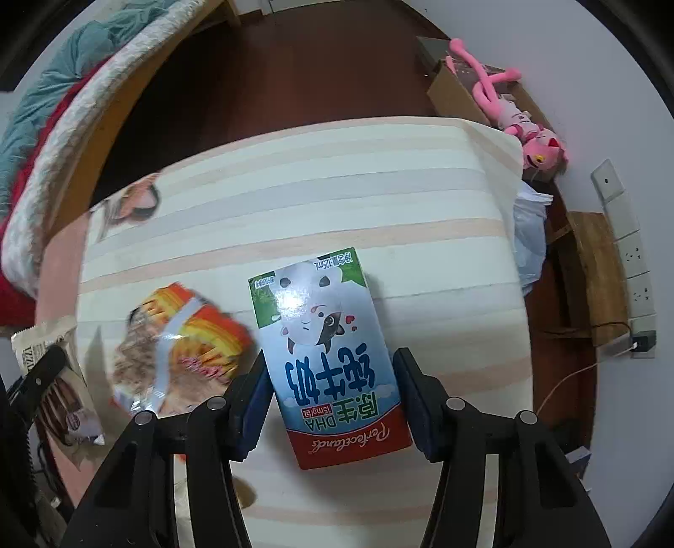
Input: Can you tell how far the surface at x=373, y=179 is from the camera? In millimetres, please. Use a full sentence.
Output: Measured from the camera, the surface at x=373, y=179 is 149 mm away.
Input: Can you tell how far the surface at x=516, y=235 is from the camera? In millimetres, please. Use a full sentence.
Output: Measured from the camera, the surface at x=516, y=235 is 464 mm away.
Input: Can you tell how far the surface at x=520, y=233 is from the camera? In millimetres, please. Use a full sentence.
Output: Measured from the camera, the surface at x=520, y=233 is 457 mm away.
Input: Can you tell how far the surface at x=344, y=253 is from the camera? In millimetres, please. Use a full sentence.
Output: Measured from the camera, the surface at x=344, y=253 is 105 mm away.
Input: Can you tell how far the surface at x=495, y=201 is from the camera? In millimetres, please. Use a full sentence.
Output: Measured from the camera, the surface at x=495, y=201 is 145 mm away.
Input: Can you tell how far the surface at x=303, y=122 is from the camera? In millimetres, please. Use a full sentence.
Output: Measured from the camera, the surface at x=303, y=122 is 692 mm away.
